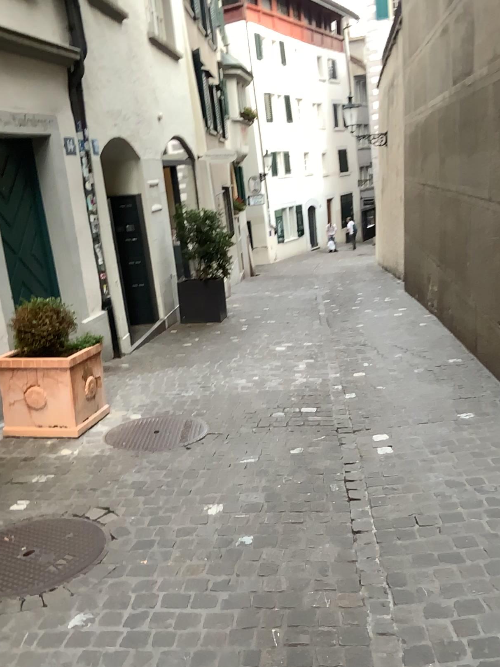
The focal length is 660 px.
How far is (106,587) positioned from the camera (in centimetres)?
263

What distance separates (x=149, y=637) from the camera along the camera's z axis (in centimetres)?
230

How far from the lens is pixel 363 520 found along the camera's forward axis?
303 centimetres

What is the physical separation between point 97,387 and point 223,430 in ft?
3.73

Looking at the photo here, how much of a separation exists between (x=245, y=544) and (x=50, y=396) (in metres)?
2.17

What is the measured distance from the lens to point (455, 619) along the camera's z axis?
88.5 inches

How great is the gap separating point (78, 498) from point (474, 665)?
221 centimetres

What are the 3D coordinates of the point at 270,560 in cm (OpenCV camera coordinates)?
(9, 95, 274)

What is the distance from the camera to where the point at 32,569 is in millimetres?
2829

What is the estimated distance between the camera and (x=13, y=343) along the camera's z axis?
15.2 feet

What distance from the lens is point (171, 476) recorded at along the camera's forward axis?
3.71 metres

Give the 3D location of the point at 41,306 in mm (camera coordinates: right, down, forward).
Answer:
(-1430, -183, 4559)

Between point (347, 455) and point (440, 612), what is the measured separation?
5.10 feet

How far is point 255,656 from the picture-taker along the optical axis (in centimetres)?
216

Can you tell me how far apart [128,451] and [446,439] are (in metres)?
1.96

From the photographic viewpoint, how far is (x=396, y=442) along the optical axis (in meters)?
3.91

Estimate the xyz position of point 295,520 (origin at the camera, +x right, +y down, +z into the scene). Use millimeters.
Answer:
(213, 883, 3085)
